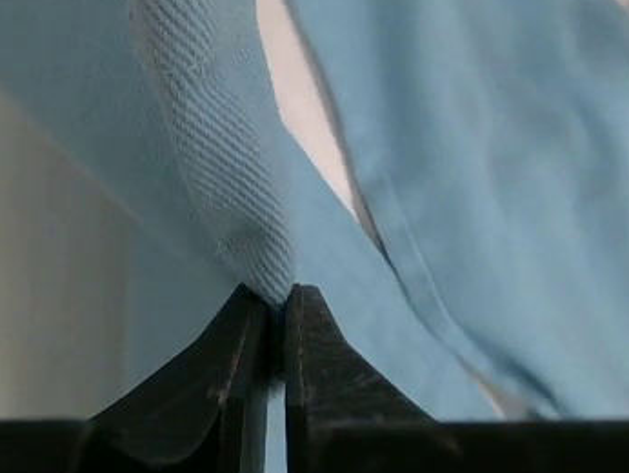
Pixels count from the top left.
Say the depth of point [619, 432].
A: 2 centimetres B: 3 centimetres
B
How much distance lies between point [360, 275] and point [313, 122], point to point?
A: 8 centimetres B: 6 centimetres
A
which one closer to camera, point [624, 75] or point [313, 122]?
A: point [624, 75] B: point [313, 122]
B
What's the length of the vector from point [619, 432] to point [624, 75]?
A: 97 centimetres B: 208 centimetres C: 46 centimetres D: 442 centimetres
C
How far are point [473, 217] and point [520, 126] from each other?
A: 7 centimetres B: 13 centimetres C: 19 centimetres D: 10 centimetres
A
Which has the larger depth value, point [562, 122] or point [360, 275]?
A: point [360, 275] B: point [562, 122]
B
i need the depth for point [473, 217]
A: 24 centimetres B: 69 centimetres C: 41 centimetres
C
